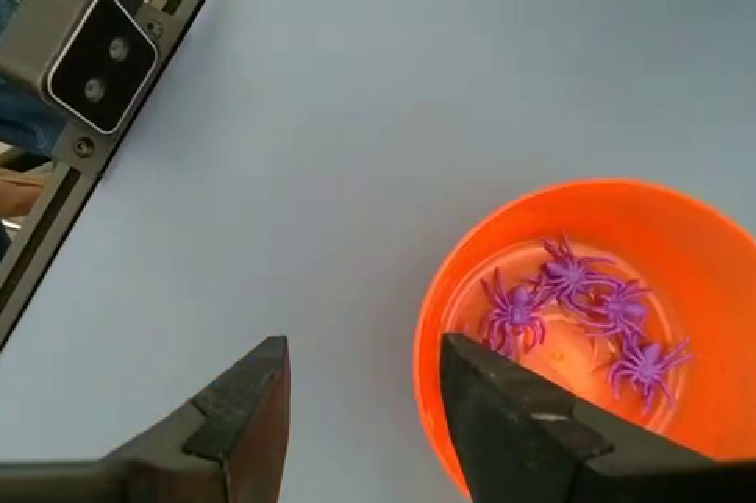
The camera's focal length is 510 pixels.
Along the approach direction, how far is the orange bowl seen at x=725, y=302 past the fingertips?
~6.0 cm
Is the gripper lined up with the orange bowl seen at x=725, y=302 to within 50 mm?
No
